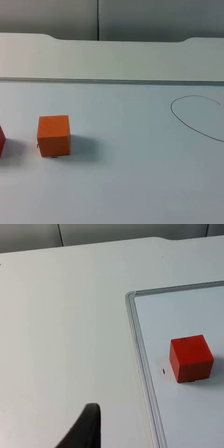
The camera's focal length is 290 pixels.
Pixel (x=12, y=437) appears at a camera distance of 0.41 m.
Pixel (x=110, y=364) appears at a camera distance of 0.48 m.
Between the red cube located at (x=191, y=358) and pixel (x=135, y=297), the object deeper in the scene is pixel (x=135, y=297).
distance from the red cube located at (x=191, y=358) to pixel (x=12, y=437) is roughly 0.28 m
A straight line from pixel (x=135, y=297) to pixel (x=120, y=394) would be 0.23 m long.
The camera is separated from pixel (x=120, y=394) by 0.44 m.
